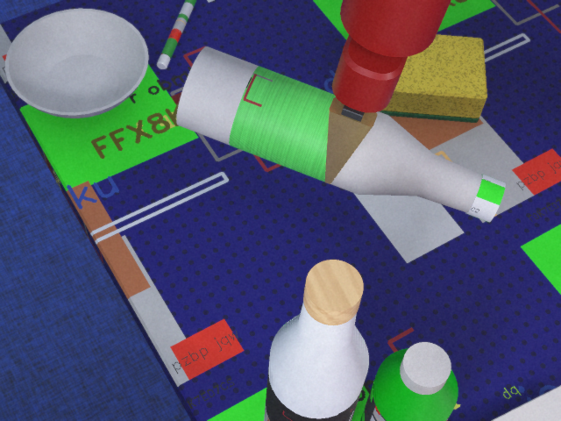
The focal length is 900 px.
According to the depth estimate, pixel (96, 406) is 1479 millimeters from the camera.
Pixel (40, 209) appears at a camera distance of 1678 millimeters.
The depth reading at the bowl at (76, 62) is 833 millimeters.
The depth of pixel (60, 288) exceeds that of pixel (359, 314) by 878 millimeters.
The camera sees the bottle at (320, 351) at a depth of 498 millimeters.
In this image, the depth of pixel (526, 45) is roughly 877 millimeters.
